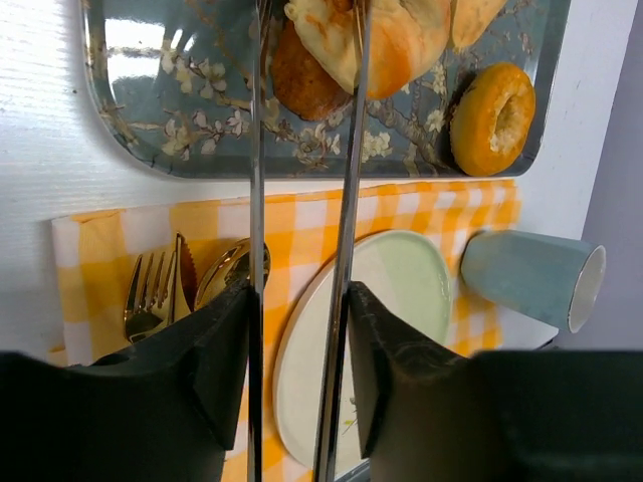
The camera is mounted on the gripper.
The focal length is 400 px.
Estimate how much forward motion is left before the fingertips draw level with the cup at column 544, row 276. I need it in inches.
About 4.6 in along the axis.
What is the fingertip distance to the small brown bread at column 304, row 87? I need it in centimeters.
12.5 cm.
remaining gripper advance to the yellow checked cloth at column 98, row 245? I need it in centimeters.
The yellow checked cloth at column 98, row 245 is 2.9 cm ahead.
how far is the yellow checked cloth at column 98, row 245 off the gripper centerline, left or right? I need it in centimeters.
For the yellow checked cloth at column 98, row 245: 9.1 cm to the left.
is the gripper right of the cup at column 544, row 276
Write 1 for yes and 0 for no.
0
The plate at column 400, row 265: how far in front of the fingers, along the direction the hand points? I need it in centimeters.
The plate at column 400, row 265 is 11.6 cm ahead.
